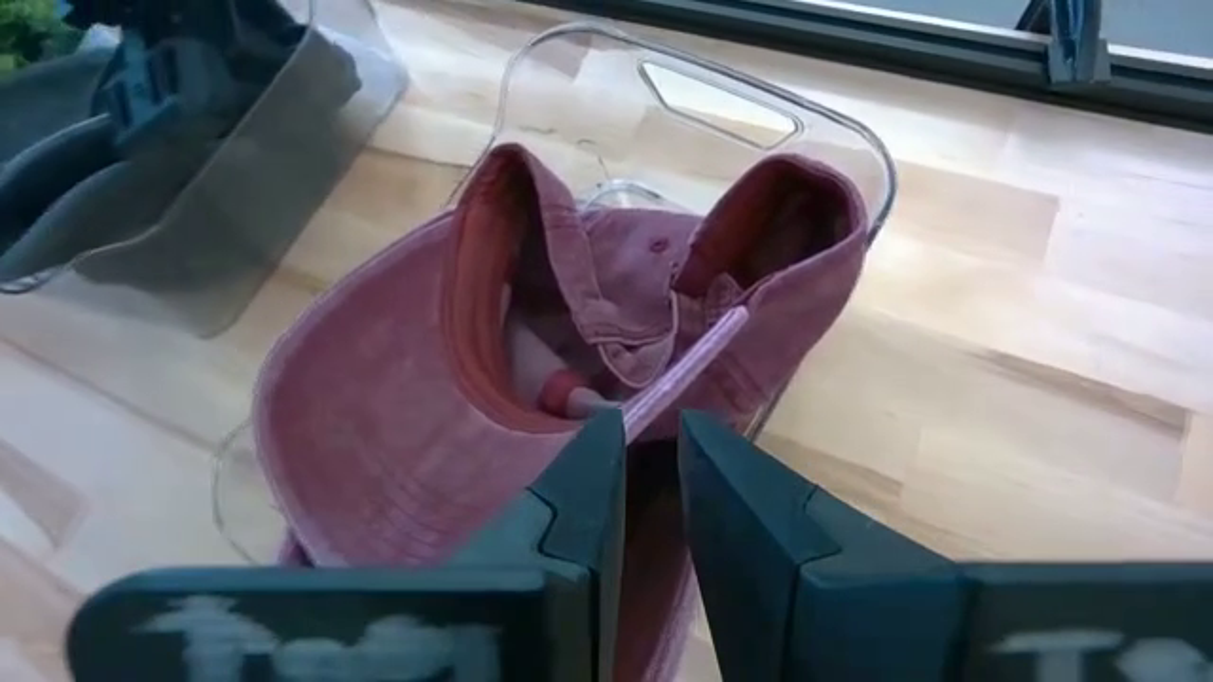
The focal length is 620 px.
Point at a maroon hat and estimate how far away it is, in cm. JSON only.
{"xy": [550, 309], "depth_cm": 28.7}
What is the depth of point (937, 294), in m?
0.306
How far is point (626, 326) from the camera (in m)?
0.279
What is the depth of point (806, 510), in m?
0.069
